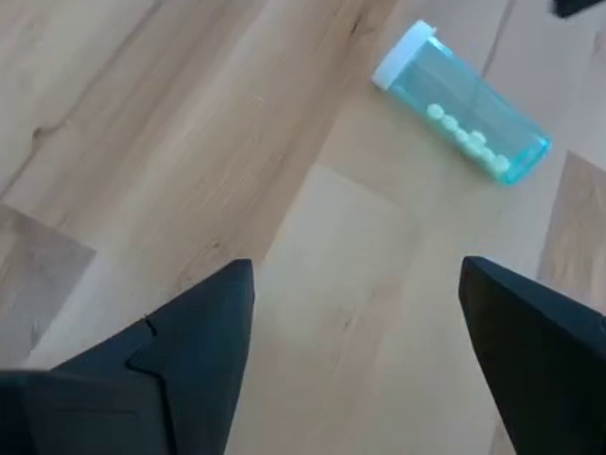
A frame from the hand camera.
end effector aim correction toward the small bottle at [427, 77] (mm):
right 32, up 37
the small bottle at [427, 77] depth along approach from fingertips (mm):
86
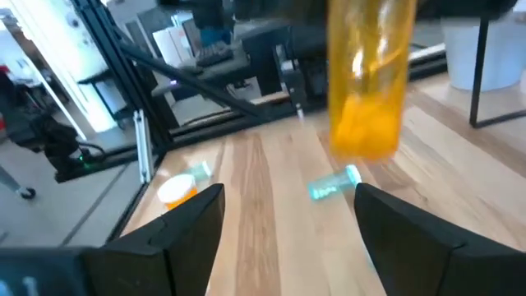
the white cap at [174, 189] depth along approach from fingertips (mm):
189
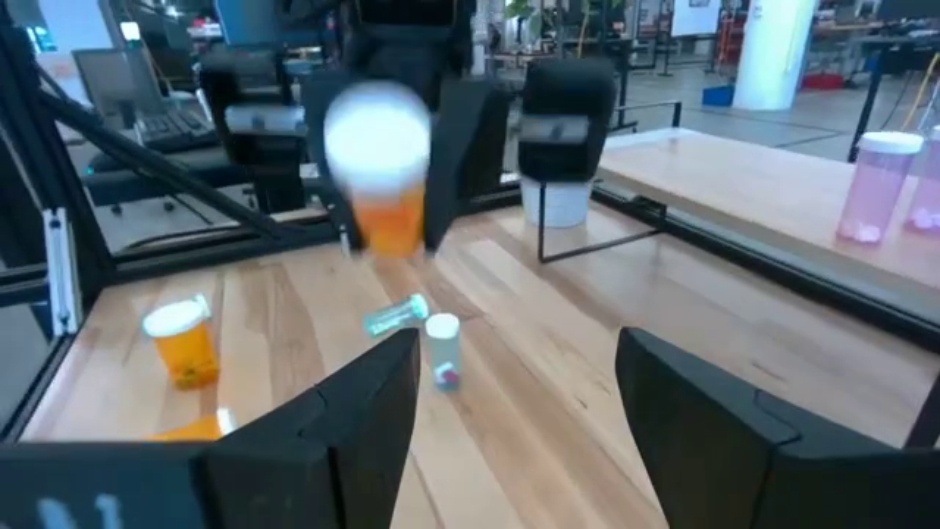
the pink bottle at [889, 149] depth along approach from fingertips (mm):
175
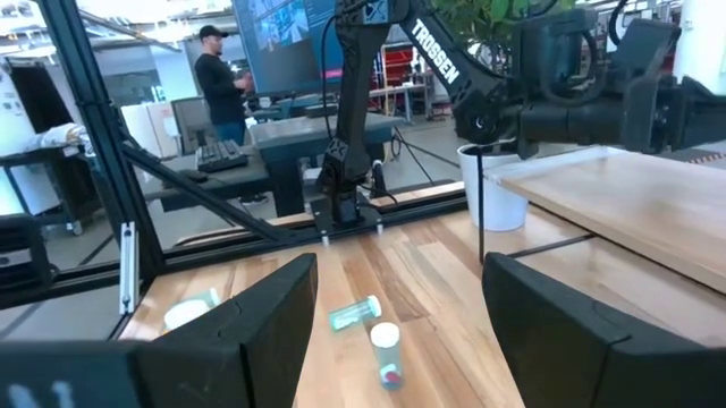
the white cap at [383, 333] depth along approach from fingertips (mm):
186
